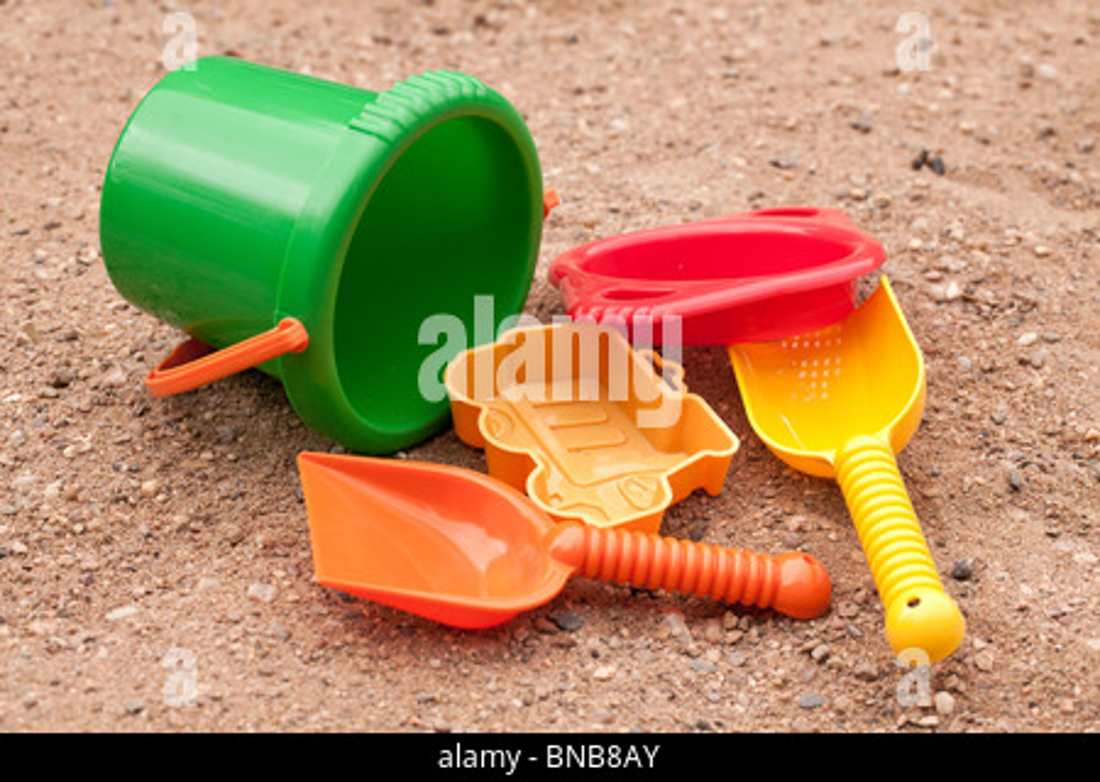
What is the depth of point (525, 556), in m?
1.63
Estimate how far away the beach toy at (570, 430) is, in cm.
170.5
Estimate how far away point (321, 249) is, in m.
1.65
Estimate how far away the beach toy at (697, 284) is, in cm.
171.7
